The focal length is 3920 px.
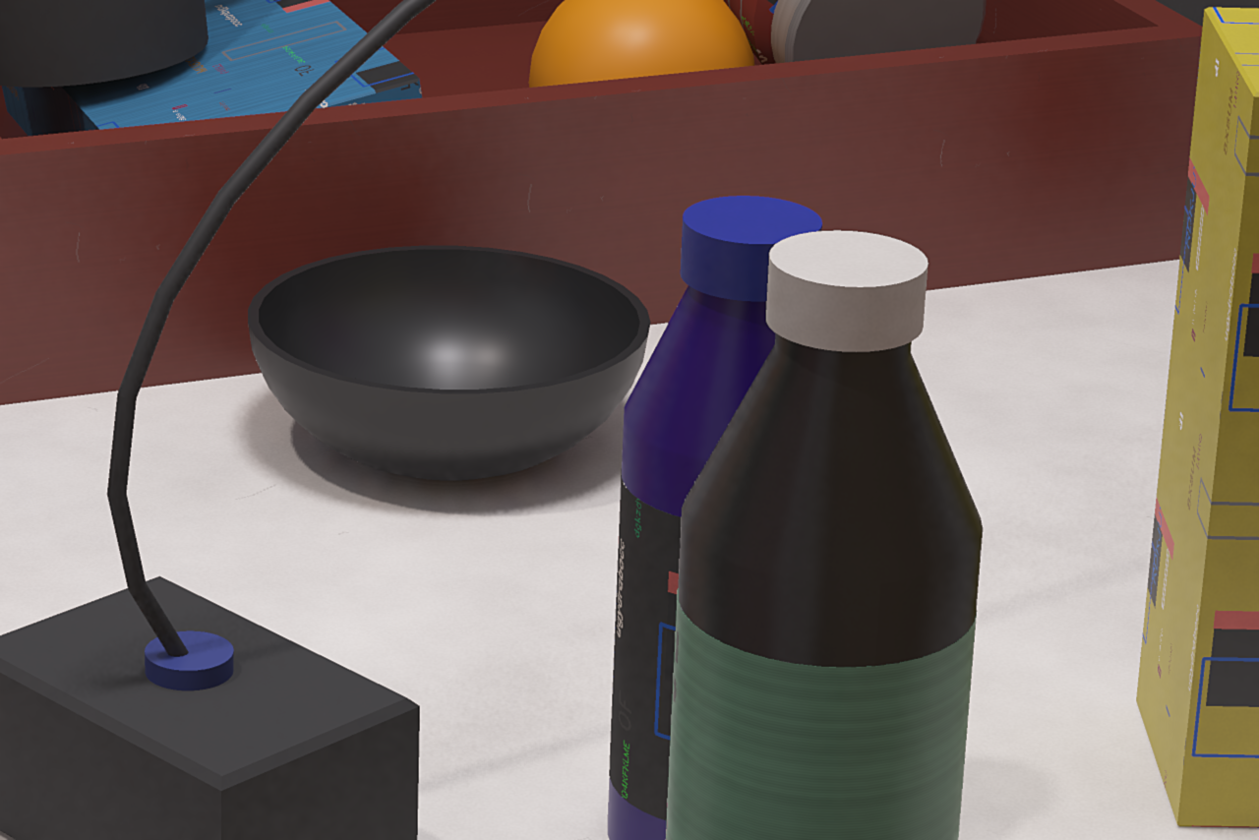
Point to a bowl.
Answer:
(448, 345)

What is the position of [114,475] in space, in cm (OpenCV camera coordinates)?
(-11.0, 1.2, 84.0)

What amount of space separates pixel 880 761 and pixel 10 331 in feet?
1.402

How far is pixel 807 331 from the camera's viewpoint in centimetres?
73.4

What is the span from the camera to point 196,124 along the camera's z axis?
1.115m

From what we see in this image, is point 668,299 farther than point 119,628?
Yes

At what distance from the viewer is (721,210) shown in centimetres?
84.5

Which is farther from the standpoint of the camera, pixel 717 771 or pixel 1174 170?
pixel 1174 170

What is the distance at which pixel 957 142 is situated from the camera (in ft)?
3.965

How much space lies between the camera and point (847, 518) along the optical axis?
736 mm

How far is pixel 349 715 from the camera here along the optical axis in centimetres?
85.0

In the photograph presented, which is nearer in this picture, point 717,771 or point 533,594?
point 717,771

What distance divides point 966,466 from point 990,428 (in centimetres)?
3.0

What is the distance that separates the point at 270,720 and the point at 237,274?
11.89 inches

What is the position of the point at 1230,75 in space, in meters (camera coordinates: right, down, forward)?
(0.133, -0.076, 0.866)

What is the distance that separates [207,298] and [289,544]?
0.388 feet

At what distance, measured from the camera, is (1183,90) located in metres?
1.235

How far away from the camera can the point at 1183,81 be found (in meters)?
1.234
